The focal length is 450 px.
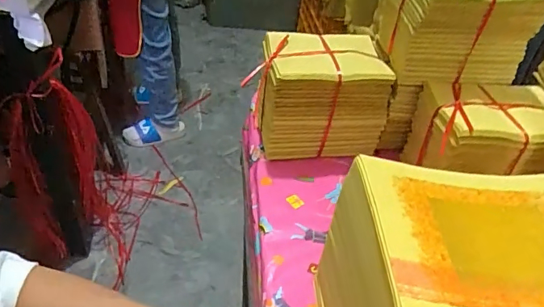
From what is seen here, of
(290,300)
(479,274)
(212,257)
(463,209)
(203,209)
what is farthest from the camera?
(203,209)

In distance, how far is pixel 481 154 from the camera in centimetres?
52.6

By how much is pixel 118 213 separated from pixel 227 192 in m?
0.373

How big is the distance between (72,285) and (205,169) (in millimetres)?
1384

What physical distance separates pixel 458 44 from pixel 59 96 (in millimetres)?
926

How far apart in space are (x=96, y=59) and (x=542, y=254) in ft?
4.640

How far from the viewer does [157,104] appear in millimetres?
1789

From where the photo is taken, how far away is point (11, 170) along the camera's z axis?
1223mm

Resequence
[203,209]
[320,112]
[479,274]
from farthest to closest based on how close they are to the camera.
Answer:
1. [203,209]
2. [320,112]
3. [479,274]

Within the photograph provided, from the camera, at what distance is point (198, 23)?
95.65 inches

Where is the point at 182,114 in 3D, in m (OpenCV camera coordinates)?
(-0.378, -0.165, 1.896)

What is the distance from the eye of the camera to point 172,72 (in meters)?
1.606

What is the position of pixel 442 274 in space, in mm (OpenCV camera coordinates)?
(120, 85, 318)

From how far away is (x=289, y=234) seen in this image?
543 millimetres

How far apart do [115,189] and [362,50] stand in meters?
1.189

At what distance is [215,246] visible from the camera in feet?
4.563

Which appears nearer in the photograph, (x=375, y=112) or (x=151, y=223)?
(x=375, y=112)

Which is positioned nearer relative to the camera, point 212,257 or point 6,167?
point 6,167

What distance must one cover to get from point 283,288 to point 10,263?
0.886ft

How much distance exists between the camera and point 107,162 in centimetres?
166.8

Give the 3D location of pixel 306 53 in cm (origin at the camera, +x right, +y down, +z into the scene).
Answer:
(4.7, -13.6, 61.4)

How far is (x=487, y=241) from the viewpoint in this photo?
35.4 cm

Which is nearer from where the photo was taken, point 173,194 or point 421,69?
point 421,69
